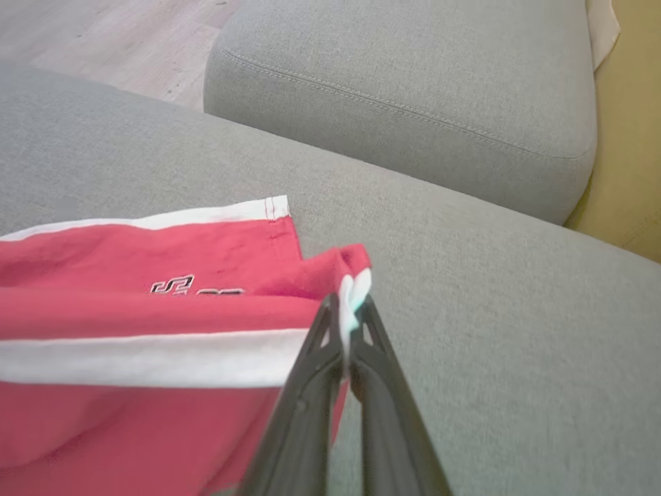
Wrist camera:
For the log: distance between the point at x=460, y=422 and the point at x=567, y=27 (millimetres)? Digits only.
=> 689
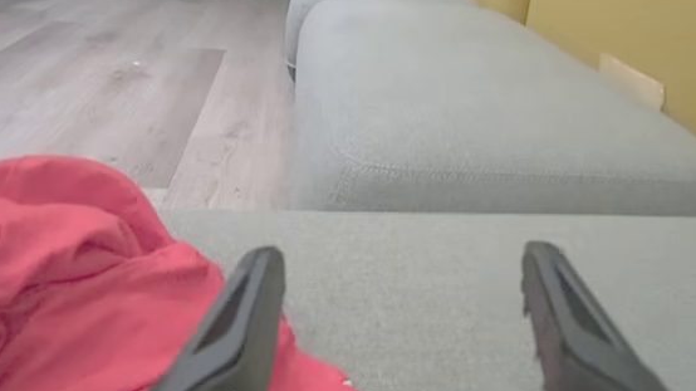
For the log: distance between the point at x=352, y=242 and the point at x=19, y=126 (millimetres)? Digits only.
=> 1412
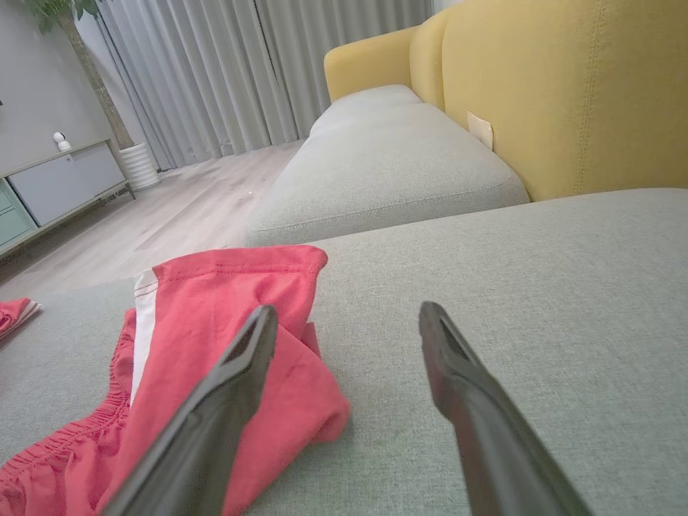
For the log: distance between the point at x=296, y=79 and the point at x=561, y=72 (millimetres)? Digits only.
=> 3381
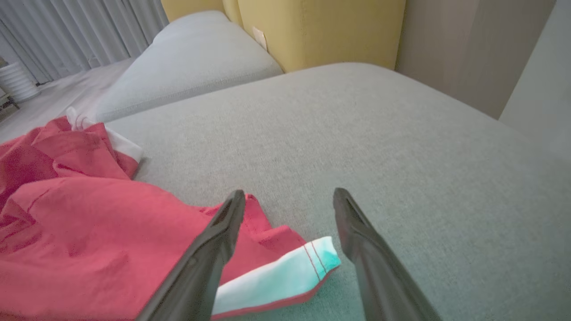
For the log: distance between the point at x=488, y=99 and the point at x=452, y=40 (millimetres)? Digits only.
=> 232
